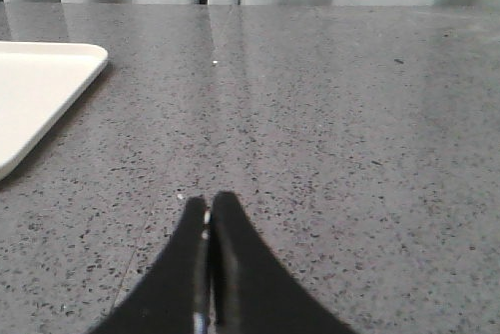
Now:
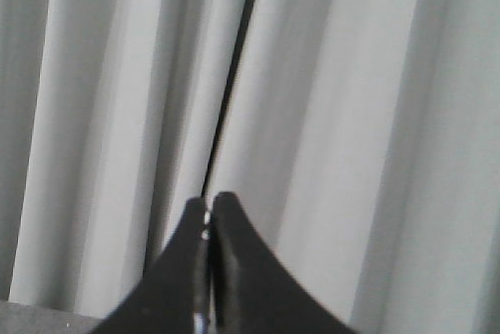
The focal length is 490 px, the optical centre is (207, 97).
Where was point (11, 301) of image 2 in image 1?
[63, 2]
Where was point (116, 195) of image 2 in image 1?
out of view
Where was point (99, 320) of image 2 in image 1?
[158, 6]
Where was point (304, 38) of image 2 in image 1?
out of view
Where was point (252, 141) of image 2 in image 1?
out of view
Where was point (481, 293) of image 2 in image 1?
out of view
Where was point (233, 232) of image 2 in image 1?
on the gripper
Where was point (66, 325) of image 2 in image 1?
[124, 10]
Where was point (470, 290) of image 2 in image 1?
out of view
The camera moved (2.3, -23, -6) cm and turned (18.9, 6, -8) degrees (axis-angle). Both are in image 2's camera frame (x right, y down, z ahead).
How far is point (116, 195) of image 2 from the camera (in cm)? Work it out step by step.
Same point in image 1: out of view, so can't triangulate
Depth ≈ 68.8 cm
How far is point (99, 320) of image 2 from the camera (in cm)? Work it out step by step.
Same point in image 1: (158, 6)
Lens distortion: small
Without the rotation = (158, 6) rotated by (-18.9, -6, 8) degrees = (108, 159)
Parallax in y = 159 - 320 = -161 px
Pixels from centre = 159 - 97 = 62 px
Depth = (focal length * move down - pixels from centre * move ahead) / parallax = (490 * (-23) - 62 * (-6)) / (-161) = (-11270 - (-372)) / (-161) = -10898 / (-161) = 67.7 cm
